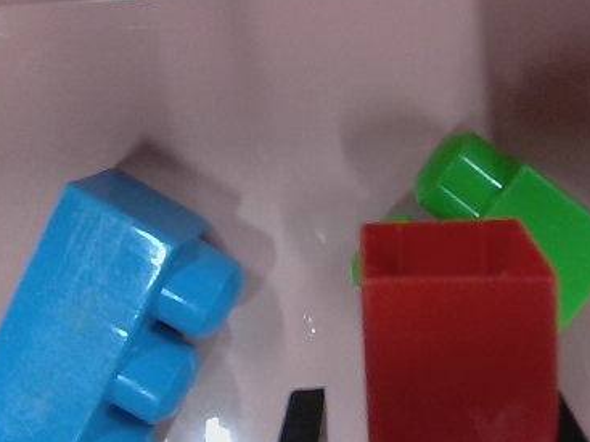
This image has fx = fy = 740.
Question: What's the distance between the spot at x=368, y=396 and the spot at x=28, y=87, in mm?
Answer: About 179 millimetres

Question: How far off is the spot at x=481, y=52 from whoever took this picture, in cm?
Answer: About 22.6 centimetres

